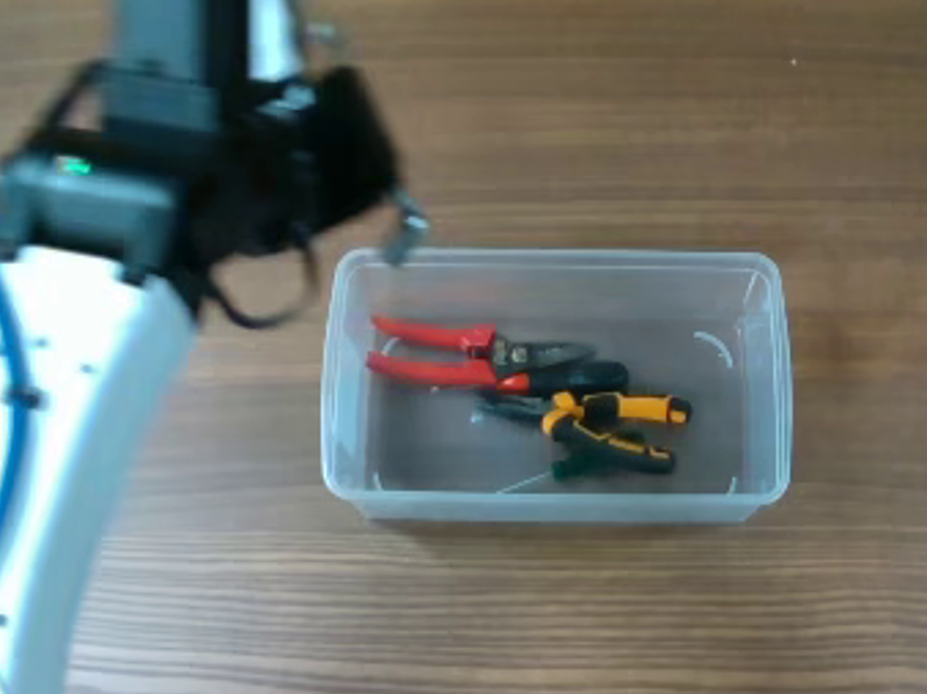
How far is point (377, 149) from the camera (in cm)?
61.5
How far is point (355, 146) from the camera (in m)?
0.62
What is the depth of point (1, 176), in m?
0.48
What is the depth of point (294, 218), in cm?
61.5
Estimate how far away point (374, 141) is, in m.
0.61
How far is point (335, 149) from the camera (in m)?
0.62
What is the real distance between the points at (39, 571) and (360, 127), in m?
0.29
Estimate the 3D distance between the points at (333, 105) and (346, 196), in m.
0.04
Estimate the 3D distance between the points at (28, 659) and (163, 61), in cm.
24.4
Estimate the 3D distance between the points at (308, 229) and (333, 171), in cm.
3.7
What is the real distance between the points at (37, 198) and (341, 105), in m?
0.19
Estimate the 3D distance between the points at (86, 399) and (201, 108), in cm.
14.1
